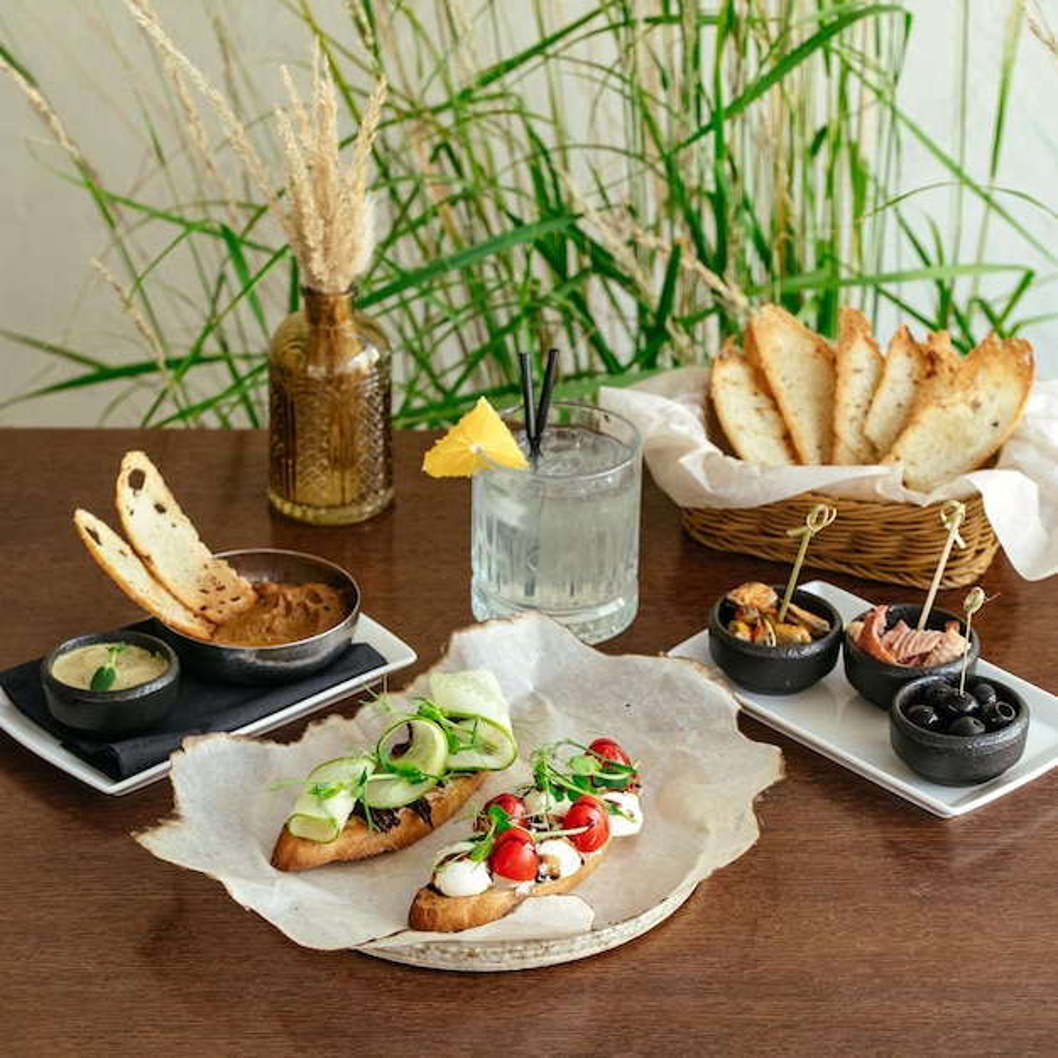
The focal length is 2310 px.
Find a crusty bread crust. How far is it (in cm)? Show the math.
Location: (374, 837)
Endpoints: (272, 866), (487, 773)
Size in pixels = sqrt((487 - 272)**2 + (866 - 773)**2) = 234 px
Real size ~ 10.5 cm
Distance = focal length * real size / size in pixels = 2310 * 10.5 / 234 = 103.7 cm
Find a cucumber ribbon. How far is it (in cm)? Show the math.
Location: (416, 758)
Endpoints: (288, 828), (506, 700)
Size in pixels = sqrt((506 - 288)**2 + (828 - 700)**2) = 253 px
Real size ~ 11.8 cm
Distance = focal length * real size / size in pixels = 2310 * 11.8 / 253 = 107.7 cm
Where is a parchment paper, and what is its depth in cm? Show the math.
Location: (543, 710)
Endpoints: (147, 847), (776, 751)
Size in pixels = sqrt((776 - 147)**2 + (847 - 751)**2) = 636 px
Real size ~ 29.4 cm
Distance = focal length * real size / size in pixels = 2310 * 29.4 / 636 = 106.8 cm
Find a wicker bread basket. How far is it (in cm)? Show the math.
Location: (856, 539)
Endpoints: (683, 523), (994, 550)
Size in pixels = sqrt((994 - 683)**2 + (550 - 523)**2) = 312 px
Real size ~ 17.8 cm
Distance = focal length * real size / size in pixels = 2310 * 17.8 / 312 = 131.8 cm
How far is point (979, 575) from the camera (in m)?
1.340
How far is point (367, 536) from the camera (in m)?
1.374
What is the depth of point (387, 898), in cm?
102.4
